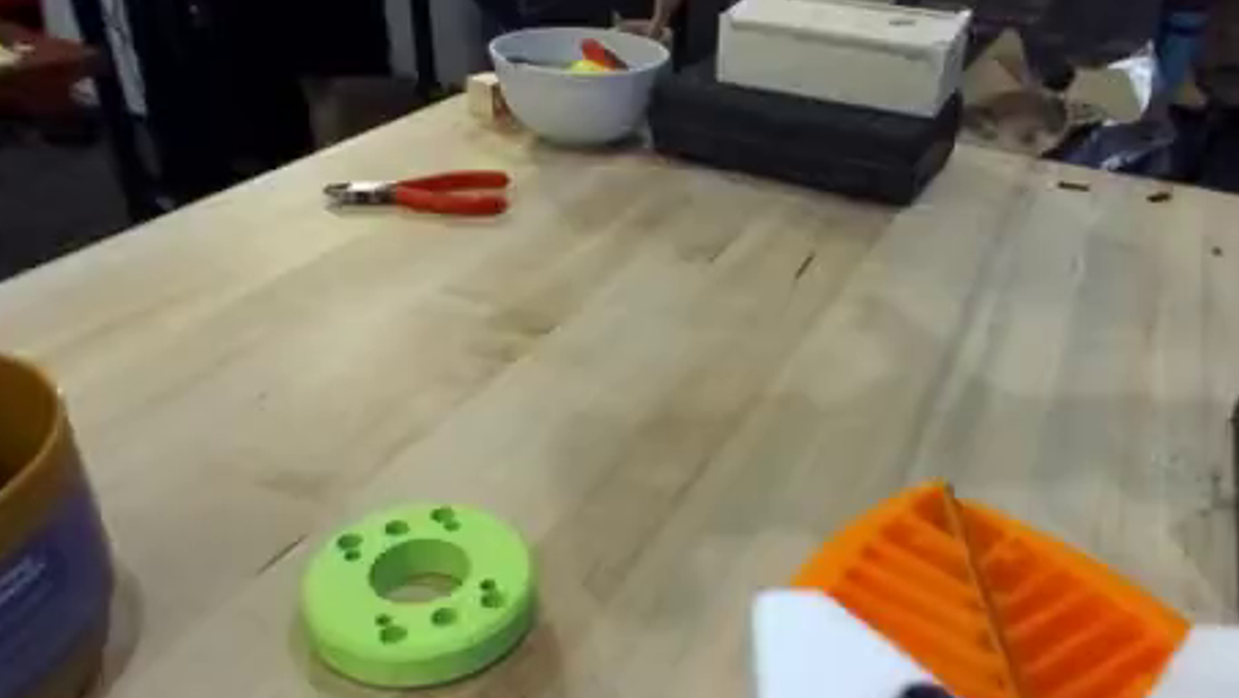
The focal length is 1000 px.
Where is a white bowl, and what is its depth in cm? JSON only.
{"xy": [583, 110], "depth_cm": 81.6}
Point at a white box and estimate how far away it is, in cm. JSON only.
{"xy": [838, 50], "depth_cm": 78.1}
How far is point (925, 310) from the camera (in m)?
0.65
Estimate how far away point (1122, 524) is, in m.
0.47
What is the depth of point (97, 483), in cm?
45.1
